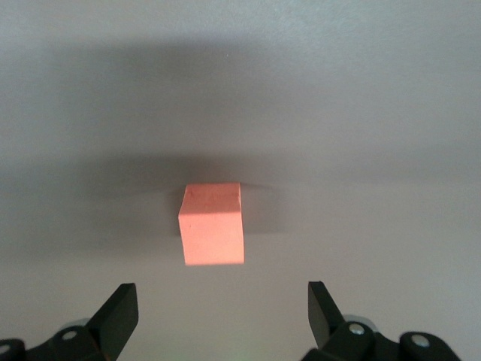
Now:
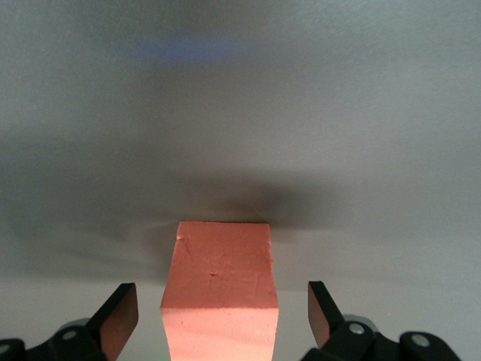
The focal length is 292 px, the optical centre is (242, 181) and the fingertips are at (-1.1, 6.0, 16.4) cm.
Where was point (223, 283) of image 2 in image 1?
[211, 206]
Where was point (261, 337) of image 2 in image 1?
[235, 236]
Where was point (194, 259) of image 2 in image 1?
[195, 199]
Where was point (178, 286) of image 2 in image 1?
[187, 208]
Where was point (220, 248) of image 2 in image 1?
[210, 193]
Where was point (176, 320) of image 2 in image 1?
[186, 224]
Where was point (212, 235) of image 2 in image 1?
[205, 189]
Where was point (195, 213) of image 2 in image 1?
[195, 179]
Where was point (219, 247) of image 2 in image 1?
[209, 192]
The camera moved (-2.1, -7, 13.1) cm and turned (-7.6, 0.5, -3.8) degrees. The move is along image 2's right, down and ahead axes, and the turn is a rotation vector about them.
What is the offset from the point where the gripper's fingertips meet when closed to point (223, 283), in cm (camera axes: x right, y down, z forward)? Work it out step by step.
Same point in image 1: (211, 206)
Lens distortion: small
Corrected for the turn = (211, 206) rotated by (7.6, -0.5, 3.8) degrees = (208, 165)
Parallax in y = 165 - 283 = -118 px
Pixels from centre = 165 - 181 = -16 px
Depth = (focal length · move down - pixels from centre · move ahead) / parallax = (292 · (-7) - (-16) · 13.1) / (-118) = (-2044 - (-209.6)) / (-118) = -1834.4 / (-118) = 15.5 cm
Right of the camera = (x - centre x) · depth / focal length = (223 - 242) · 15.5 / 292 = -1.0 cm
Down from the camera = (y - centre y) · depth / focal length = (283 - 181) · 15.5 / 292 = 5.4 cm
Offset = (right, down, depth) - fingertips = (-1.0, 5.4, 15.5) - (-1.1, 6.0, 16.4) = (0.1, -0.6, -0.9) cm
Between the fingers? yes
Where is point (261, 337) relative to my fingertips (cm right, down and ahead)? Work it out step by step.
Same point in image 1: (235, 236)
Lens distortion: small
Corrected for the turn = (235, 236) rotated by (7.6, -0.5, 3.8) degrees = (230, 196)
Parallax in y = 196 - 337 = -141 px
Pixels from centre = 196 - 181 = 15 px
Depth = (focal length · move down - pixels from centre · move ahead) / parallax = (292 · (-7) - 15 · 13.1) / (-141) = (-2044 - 196.5) / (-141) = -2240.5 / (-141) = 15.9 cm
Right of the camera = (x - centre x) · depth / focal length = (261 - 242) · 15.9 / 292 = 1.0 cm
Down from the camera = (y - centre y) · depth / focal length = (337 - 181) · 15.9 / 292 = 8.5 cm
Offset = (right, down, depth) - fingertips = (1.0, 8.5, 15.9) - (-1.1, 6.0, 16.4) = (2.1, 2.5, -0.5) cm
Between the fingers? no
